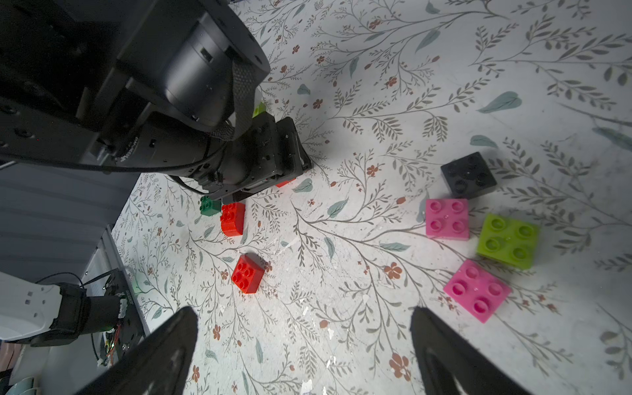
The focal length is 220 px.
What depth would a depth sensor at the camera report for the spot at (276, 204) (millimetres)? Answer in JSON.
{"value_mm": 330}
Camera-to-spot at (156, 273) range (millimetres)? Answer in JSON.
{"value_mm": 450}
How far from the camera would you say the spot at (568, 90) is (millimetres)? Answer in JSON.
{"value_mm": 188}
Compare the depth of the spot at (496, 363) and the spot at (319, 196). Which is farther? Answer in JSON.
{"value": "spot at (319, 196)"}
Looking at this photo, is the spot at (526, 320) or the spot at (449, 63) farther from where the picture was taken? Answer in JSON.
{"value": "spot at (449, 63)"}
